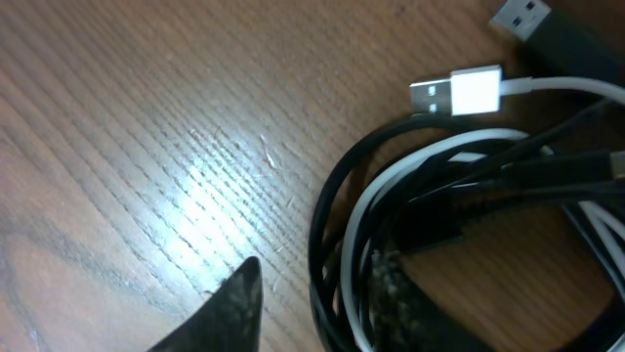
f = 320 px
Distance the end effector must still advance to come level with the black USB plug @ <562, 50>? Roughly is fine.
1in
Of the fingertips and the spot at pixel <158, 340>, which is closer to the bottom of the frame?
the spot at pixel <158, 340>
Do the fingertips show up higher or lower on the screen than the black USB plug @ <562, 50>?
lower
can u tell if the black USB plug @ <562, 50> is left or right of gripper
right
